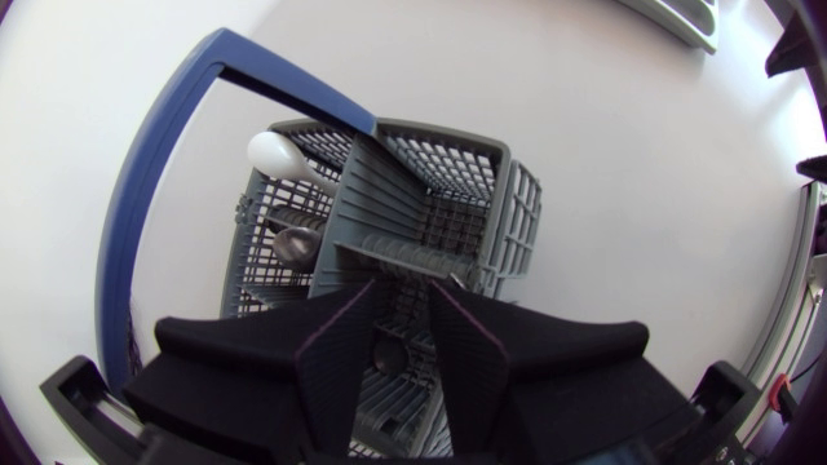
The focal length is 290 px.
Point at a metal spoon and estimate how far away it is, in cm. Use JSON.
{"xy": [299, 243], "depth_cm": 15.2}
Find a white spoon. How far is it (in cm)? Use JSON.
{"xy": [284, 158], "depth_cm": 16.5}
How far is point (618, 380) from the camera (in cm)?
3.2
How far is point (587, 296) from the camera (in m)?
0.18
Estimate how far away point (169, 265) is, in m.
0.43
